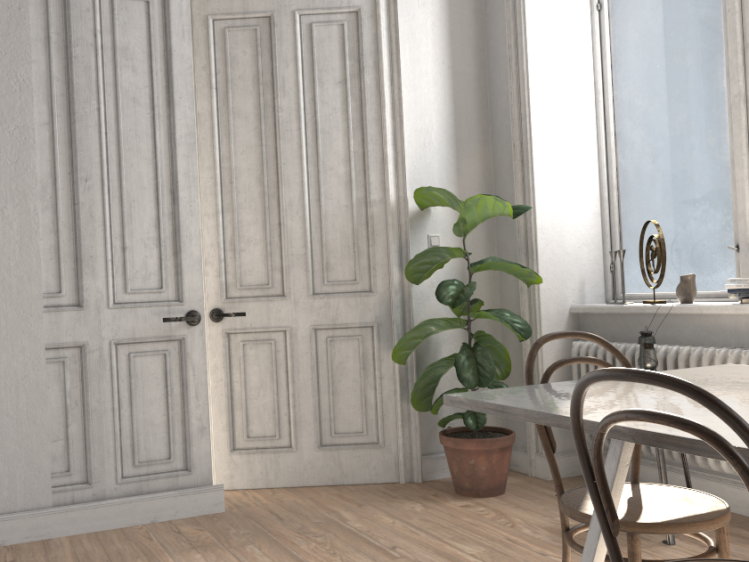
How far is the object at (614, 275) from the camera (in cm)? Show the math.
Opposite edges: (618, 249), (616, 302)
True size ~ 28.8 cm
Size in pixels = sqrt((618 - 616)**2 + (302 - 249)**2) = 53 px
Focal length ~ 790 px
Depth = focal length * true size / size in pixels = 790 * 28.8 / 53 = 429.3 cm
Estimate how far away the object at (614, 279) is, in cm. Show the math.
Opposite edges: (618, 249), (618, 301)
True size ~ 27.8 cm
Size in pixels = 301 - 249 = 52 px
Depth = focal length * true size / size in pixels = 790 * 27.8 / 52 = 422.3 cm
